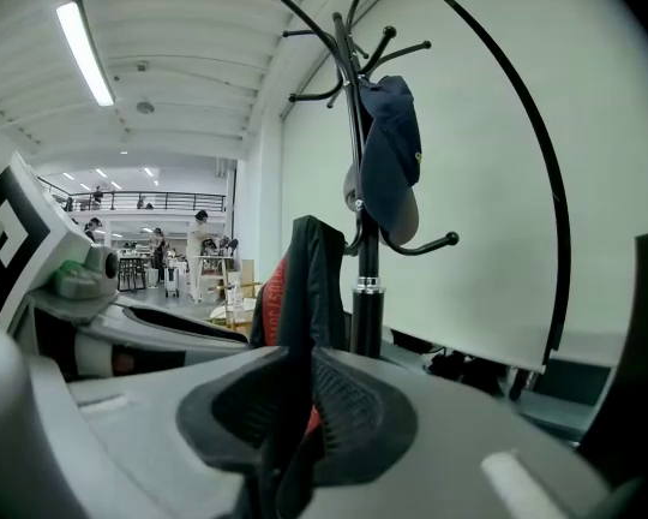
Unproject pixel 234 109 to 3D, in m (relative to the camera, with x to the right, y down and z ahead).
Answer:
(-1.105, -1.960, 1.765)

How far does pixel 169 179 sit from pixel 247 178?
10.873ft

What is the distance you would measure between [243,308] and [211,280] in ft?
7.157

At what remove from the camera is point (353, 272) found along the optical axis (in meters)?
0.858

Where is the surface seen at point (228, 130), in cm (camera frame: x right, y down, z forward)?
(-137.0, -194.0, 211.6)

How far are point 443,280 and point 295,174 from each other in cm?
134.2

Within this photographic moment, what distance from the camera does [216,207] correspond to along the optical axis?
4.081 metres

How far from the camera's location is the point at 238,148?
2416mm

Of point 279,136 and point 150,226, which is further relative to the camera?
point 150,226

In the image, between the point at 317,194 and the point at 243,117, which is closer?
the point at 317,194

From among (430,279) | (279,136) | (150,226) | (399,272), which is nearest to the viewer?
(430,279)

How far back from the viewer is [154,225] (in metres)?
3.378

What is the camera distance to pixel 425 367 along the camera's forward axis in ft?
2.691

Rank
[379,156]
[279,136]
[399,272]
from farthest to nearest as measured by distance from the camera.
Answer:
1. [279,136]
2. [399,272]
3. [379,156]

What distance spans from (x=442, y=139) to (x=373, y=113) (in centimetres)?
47.3

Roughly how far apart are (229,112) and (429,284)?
2834 mm

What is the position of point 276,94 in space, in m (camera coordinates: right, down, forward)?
(-0.427, -1.666, 1.396)

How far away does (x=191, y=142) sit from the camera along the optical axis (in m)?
2.027

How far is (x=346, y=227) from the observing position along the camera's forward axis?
0.914m

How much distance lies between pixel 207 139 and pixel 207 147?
0.380 ft

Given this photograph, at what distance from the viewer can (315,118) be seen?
115.7 centimetres

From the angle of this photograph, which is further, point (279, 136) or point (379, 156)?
point (279, 136)

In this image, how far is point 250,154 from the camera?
2162 mm
